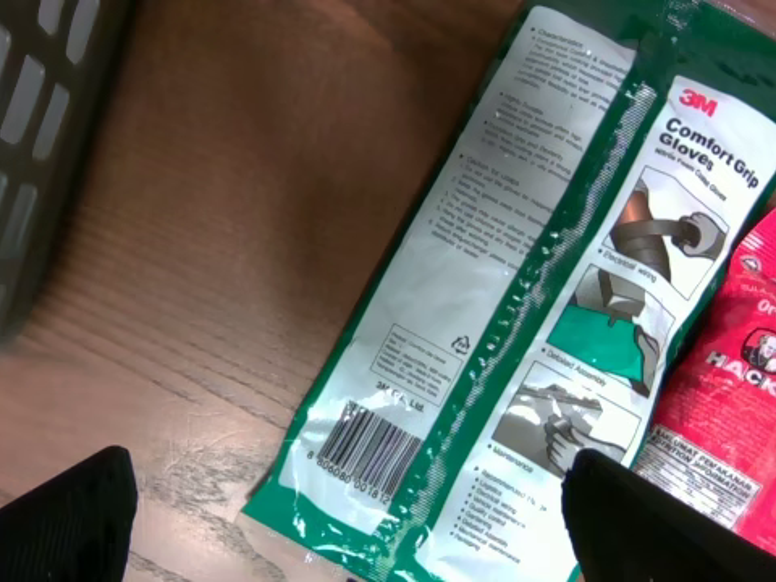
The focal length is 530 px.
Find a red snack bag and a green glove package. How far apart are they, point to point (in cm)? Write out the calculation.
Red snack bag: pixel (750, 453), depth ~ 20.9 cm
Green glove package: pixel (645, 110), depth ~ 22.5 cm
Difference across the image ~ 14.7 cm
Depth difference = 22.5 - 20.9 = 1.6 cm
Straight-line distance = sqrt(difference across the image**2 + depth difference**2) = sqrt(14.7**2 + 1.6**2) = 14.8 cm
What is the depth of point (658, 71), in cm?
22.8
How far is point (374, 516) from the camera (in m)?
0.223
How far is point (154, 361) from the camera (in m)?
0.235
